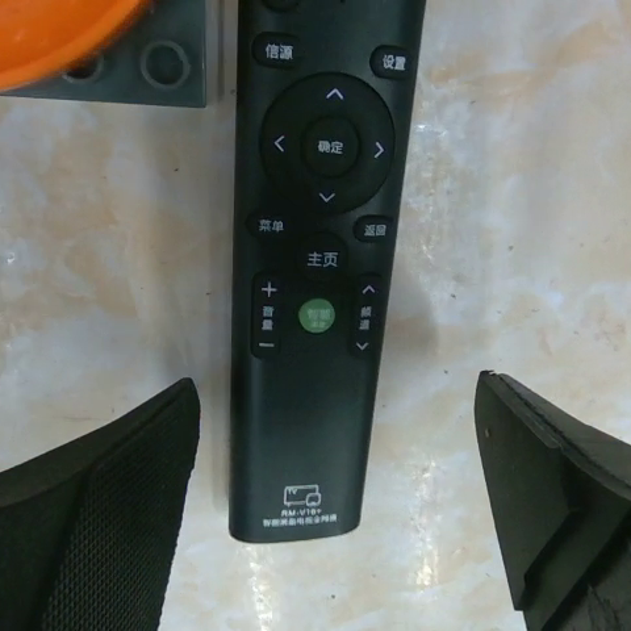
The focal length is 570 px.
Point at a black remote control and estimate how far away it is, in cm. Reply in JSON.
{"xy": [329, 51], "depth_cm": 11.6}
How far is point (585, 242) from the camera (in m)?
0.165
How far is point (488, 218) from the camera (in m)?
0.155
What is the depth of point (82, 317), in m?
0.140
